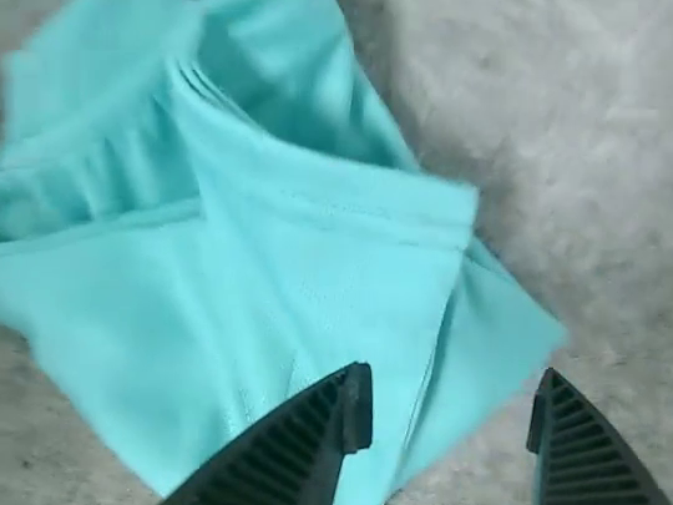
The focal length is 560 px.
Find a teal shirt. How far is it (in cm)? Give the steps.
Pixel: (251, 277)
Endpoints: (47, 22), (431, 461)
Size in pixels = sqrt((431 - 47)^2 + (461 - 22)^2) = 583 px
Physical size ≈ 19.0 cm
Distance from the camera = focal length * physical size / size in pixels = 560 * 19.0 / 583 = 18.3 cm
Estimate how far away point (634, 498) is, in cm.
8.9
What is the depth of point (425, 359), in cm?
19.0
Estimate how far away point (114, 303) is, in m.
0.190
